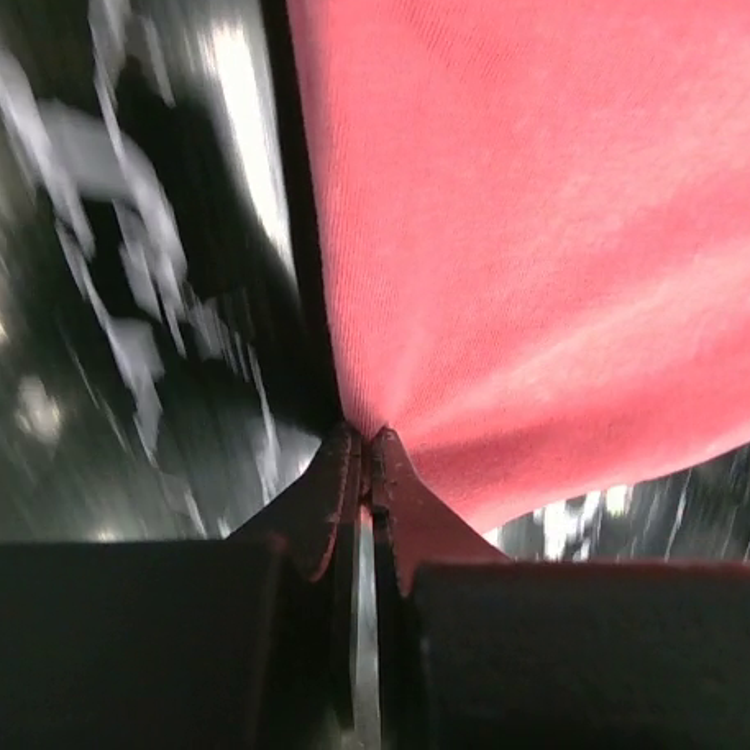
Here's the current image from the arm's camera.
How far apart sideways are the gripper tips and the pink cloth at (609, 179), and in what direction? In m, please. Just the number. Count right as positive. 0.051
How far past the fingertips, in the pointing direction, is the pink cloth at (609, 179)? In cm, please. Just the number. 3.6
